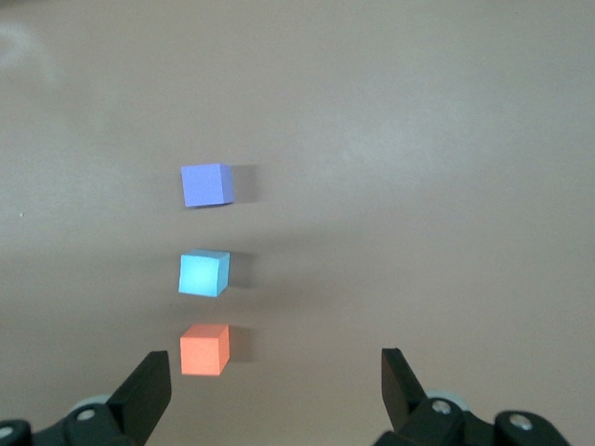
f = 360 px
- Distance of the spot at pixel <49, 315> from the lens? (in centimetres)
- Approximately 64.3 cm.
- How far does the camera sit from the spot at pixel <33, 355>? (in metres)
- Approximately 0.655 m.
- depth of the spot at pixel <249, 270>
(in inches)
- Approximately 24.0 in.
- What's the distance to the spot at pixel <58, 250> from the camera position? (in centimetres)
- Approximately 62.7 cm.
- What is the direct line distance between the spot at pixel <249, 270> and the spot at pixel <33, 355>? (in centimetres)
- Approximately 43.8 cm.
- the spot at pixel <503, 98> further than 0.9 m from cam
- No.
